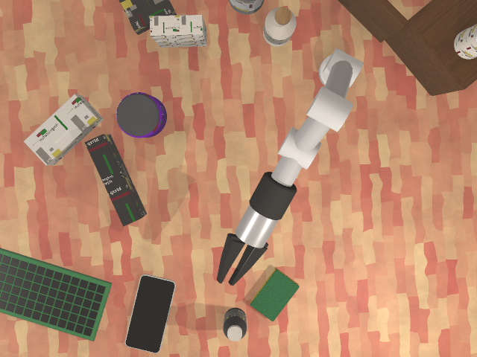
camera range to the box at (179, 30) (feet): 4.7
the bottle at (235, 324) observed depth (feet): 5.1
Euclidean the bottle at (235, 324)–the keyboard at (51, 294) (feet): 1.3
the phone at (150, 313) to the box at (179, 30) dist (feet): 2.0
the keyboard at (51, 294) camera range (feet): 5.4
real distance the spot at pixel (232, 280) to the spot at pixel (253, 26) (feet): 1.8
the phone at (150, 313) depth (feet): 5.5
